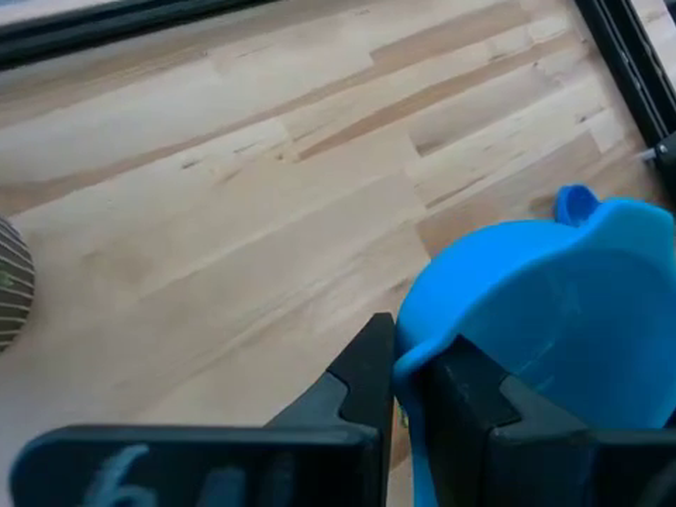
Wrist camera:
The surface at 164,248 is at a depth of 34.9 centimeters.
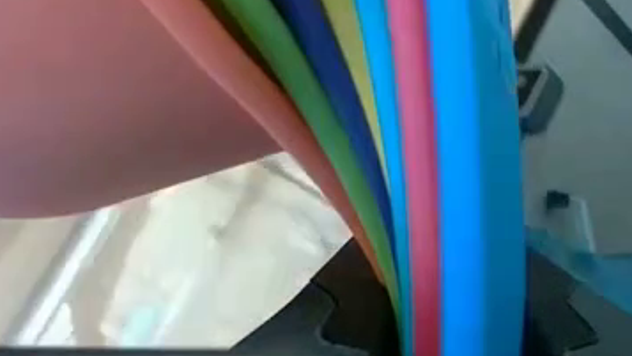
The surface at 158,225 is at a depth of 34.6 centimeters.
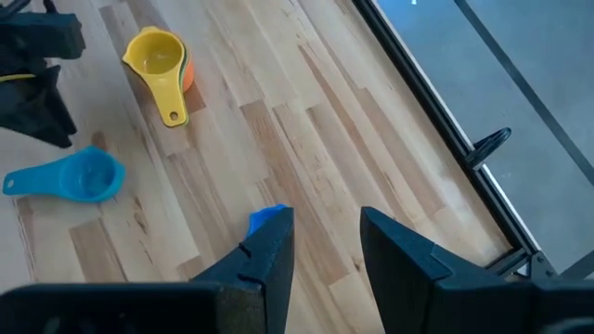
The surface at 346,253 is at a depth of 41.7 centimeters.
